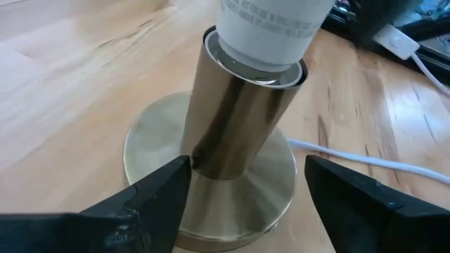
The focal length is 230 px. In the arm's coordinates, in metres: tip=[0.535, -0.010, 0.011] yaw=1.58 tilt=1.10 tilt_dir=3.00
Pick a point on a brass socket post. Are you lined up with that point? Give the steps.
Brass socket post: at (238, 119)
Where the gripper would land if it went straight down: (234, 187)
Gap right in the picture: about -0.013 m
Gap up in the picture: about 0.006 m
Picture right, in the arm's axes = (cos(yaw), sin(yaw)) = (cos(1.58), sin(1.58)) = (-0.009, 1.000)
Picture up, in the arm's axes = (-sin(yaw), cos(yaw)) = (-1.000, -0.009)
Move = gap right * picture right + gap up * picture up = -0.013 * (-0.009, 1.000) + 0.006 * (-1.000, -0.009) = (-0.006, -0.013) m
Goal = tip + move = (0.535, -0.010) + (-0.006, -0.013) = (0.529, -0.023) m
Distance to move = sqrt((-0.006)^2 + (-0.013)^2) = 0.014 m
Lined up (within 0.02 m)? 0.014 < 0.02, so yes
